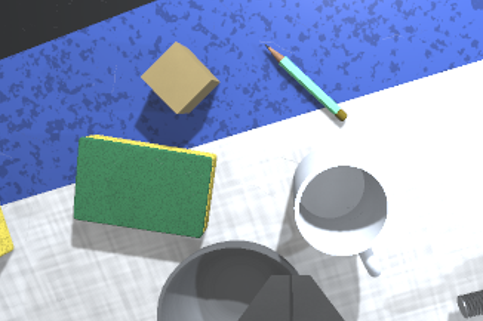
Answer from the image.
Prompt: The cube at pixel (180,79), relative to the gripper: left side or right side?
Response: Left.

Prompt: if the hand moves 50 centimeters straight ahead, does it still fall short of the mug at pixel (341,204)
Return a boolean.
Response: False

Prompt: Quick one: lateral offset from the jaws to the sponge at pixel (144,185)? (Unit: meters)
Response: 0.116 meters left.

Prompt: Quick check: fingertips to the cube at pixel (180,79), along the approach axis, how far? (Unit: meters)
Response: 0.166 meters.

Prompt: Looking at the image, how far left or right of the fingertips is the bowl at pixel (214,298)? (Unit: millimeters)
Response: 69 millimeters left.

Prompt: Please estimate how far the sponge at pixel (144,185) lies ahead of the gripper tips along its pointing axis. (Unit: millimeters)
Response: 177 millimeters.

